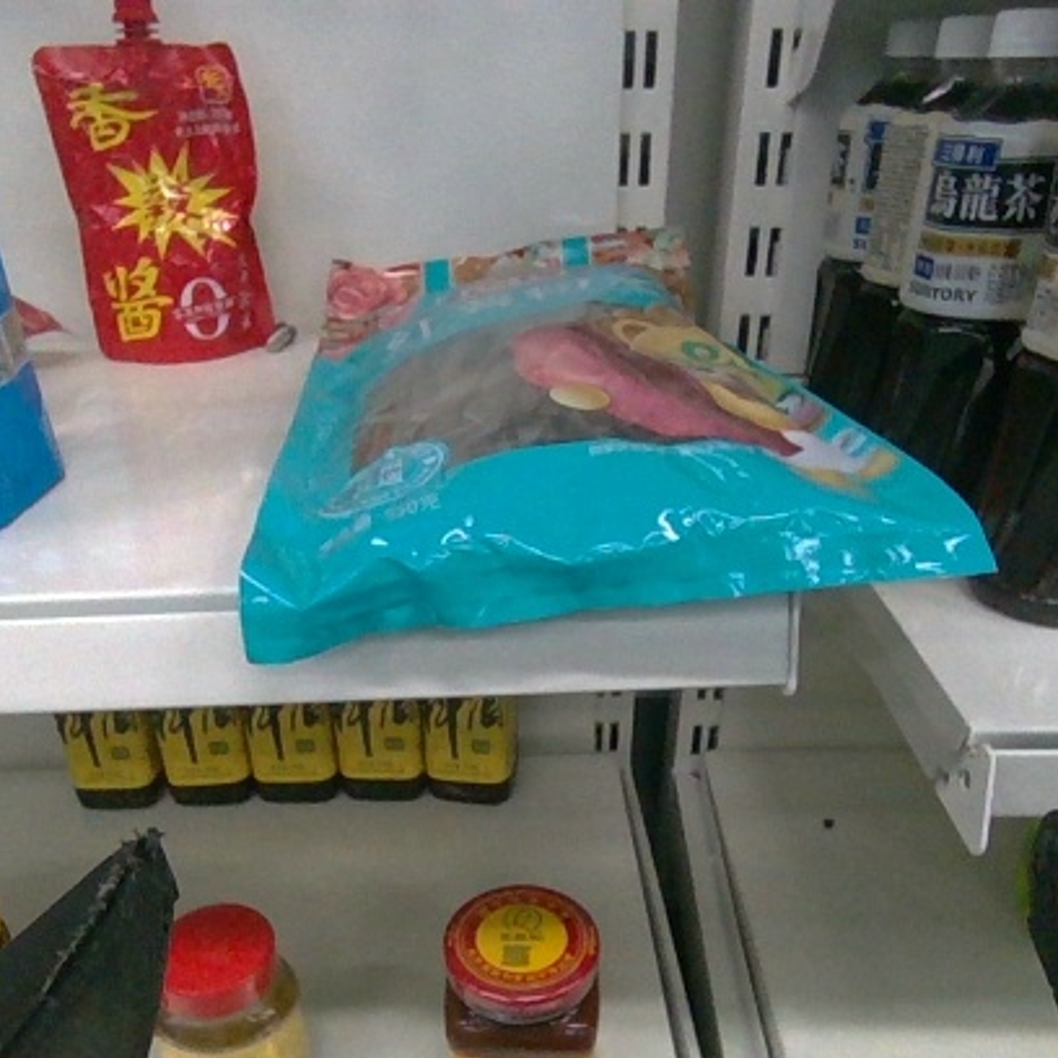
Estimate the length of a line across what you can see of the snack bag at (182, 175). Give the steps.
Physical span ≈ 9.5 cm
Edge pixels: (70, 203), (254, 159)
Apparent span = √((254 − 70)² + (203 − 159)²) = 189 px
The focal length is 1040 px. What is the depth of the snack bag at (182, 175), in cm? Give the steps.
Depth = focal length × physical span ÷ apparent span = 1040 × 9.5 ÷ 189 = 52.3 cm
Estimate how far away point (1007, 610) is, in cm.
40.8
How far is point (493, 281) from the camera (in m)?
0.525
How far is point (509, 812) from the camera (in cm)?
71.9
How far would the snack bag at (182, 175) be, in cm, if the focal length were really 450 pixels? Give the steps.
Depth = focal length × physical span ÷ apparent span = 450 × 9.5 ÷ 189 = 22.6 cm
